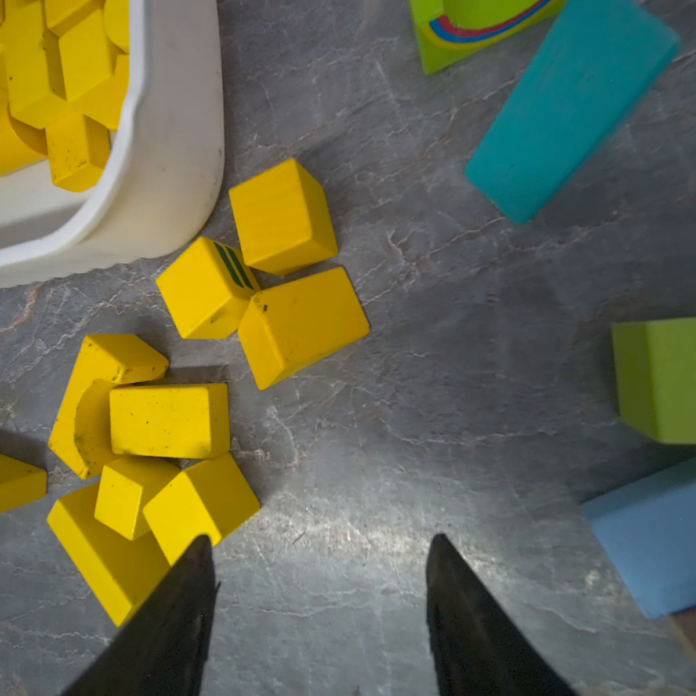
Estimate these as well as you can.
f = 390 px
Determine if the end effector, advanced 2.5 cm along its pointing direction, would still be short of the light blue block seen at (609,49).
Yes.
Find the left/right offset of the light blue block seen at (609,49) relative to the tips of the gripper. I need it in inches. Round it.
Right by 3 in.
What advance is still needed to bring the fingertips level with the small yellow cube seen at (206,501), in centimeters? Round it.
5 cm.
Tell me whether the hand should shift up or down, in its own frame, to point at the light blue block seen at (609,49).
Up.
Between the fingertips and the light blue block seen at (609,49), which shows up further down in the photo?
The fingertips.
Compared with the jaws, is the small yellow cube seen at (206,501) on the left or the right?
Left.
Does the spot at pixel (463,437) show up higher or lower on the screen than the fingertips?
Higher.
